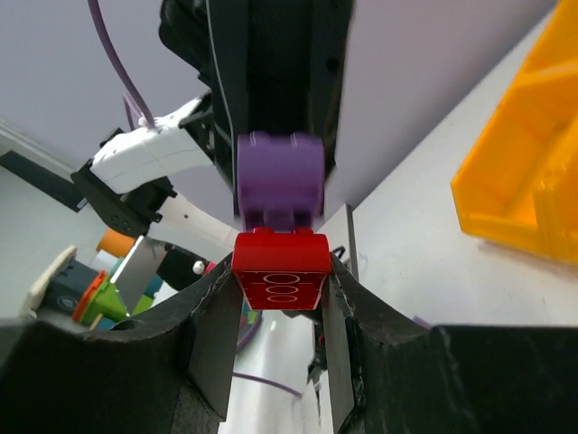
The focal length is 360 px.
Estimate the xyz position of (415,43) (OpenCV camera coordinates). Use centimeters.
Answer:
(21.8, -31.1, 64.0)

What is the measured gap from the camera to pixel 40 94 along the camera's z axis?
0.74 meters

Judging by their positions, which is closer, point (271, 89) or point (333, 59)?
point (333, 59)

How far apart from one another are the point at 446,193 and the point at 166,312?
0.53m

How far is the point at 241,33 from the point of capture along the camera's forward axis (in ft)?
0.58

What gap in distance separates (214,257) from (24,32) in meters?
0.58

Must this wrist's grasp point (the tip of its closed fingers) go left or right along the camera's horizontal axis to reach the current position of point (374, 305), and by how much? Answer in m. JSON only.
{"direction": "right", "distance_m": 0.025}

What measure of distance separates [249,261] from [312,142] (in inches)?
1.91

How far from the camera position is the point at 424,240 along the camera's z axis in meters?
0.52

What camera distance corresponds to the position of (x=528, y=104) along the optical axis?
40.5 centimetres

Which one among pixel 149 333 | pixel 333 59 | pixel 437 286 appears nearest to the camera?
pixel 149 333

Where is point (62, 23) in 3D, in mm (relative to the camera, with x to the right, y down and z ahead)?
(-434, -357, 652)

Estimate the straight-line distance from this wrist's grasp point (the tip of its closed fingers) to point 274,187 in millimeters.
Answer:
36

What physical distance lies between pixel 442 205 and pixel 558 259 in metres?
0.21

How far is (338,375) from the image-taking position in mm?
86

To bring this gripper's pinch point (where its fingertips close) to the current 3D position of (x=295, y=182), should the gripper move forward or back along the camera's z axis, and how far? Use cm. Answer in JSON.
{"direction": "back", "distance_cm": 2.2}

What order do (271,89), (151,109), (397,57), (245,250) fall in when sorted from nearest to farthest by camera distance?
(245,250) → (271,89) → (397,57) → (151,109)

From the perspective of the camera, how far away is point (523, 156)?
0.41 meters

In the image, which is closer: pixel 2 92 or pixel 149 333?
pixel 149 333

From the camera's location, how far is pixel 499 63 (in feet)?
1.98

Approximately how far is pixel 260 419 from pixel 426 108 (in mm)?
682

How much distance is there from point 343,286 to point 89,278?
2583mm

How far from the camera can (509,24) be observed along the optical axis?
610 millimetres

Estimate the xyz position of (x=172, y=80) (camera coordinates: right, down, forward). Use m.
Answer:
(-0.241, -0.264, 0.691)

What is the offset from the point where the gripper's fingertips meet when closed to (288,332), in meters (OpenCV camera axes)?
(-0.011, 0.232, 0.609)

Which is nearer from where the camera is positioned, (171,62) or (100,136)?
(171,62)

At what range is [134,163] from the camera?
39.7cm
